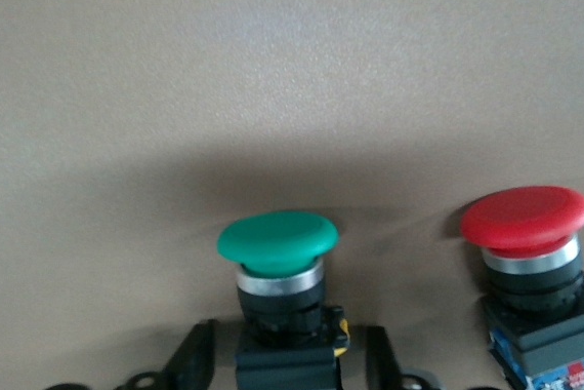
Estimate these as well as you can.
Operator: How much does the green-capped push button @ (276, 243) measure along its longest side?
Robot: 38 mm
